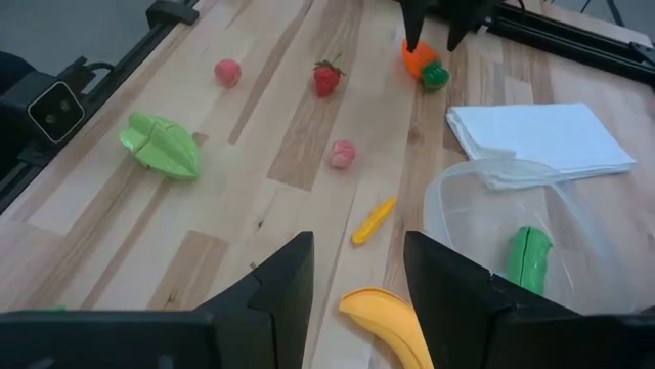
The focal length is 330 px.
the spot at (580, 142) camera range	43.4 cm.
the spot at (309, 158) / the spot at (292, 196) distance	5.0 cm.
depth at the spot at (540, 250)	30.7 cm.
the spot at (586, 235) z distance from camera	36.6 cm.
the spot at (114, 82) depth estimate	35.4 cm.
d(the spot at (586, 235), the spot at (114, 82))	54.4 cm.
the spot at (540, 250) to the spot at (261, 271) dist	31.7 cm.
